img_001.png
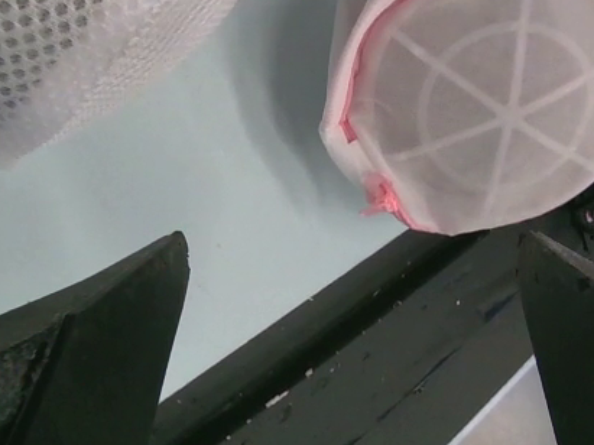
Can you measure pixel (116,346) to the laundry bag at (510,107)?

About 22.2 centimeters.

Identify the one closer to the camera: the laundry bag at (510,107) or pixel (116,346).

Pixel (116,346).

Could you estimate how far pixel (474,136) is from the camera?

About 27.4 centimeters.

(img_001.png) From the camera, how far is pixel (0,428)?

About 7.8 centimeters.

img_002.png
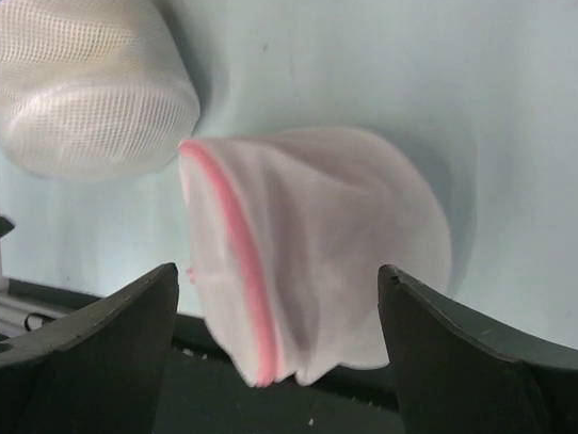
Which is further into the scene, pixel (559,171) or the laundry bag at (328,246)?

Pixel (559,171).

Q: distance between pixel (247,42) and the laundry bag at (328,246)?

About 23.4 centimeters.

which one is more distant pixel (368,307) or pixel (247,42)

Pixel (247,42).

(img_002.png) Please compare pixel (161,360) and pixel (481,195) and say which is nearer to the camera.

Pixel (161,360).

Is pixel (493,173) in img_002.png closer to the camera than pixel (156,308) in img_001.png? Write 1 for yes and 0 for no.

0

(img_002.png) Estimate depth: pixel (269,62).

About 35.3 centimeters.

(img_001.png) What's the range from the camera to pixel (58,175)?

About 27.1 centimeters.

